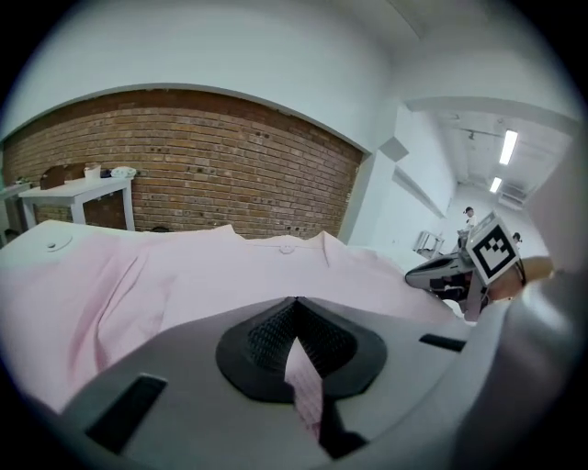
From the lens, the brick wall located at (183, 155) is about 77.3 cm away.
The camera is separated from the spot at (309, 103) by 84.8 cm.
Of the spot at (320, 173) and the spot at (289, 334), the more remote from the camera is the spot at (320, 173).
